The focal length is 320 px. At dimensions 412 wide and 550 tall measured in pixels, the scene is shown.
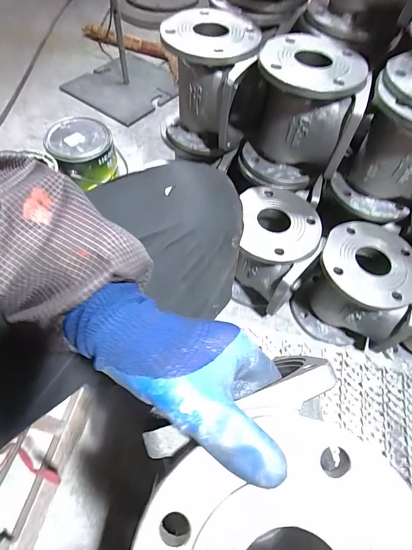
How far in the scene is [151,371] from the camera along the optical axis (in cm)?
17.7

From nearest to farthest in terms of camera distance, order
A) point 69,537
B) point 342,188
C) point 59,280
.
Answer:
point 59,280
point 69,537
point 342,188

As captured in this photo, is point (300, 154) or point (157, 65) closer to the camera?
point (300, 154)

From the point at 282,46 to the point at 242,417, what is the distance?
0.591 meters

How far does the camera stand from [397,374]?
1.510 feet

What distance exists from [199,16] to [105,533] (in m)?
0.899

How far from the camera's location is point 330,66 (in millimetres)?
499

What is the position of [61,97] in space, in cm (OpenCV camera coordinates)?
(-50.4, -61.8, 110.5)

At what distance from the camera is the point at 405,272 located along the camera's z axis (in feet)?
1.820

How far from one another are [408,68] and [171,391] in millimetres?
591

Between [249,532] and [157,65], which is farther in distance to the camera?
[157,65]

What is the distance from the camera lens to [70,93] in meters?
1.075

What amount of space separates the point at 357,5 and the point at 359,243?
0.407 m

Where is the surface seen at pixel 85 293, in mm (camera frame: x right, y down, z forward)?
(-71, 11, 187)

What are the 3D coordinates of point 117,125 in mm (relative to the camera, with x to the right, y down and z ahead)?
(-287, -482, 1026)

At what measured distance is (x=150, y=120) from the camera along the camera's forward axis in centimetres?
100.6

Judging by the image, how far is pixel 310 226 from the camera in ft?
1.970

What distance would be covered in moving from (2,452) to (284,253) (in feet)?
1.598

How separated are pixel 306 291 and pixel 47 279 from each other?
2.040 feet

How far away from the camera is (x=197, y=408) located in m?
0.174

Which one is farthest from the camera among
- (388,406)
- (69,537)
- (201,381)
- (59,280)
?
(69,537)

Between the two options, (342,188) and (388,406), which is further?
(342,188)

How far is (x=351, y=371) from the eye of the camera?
0.463 metres
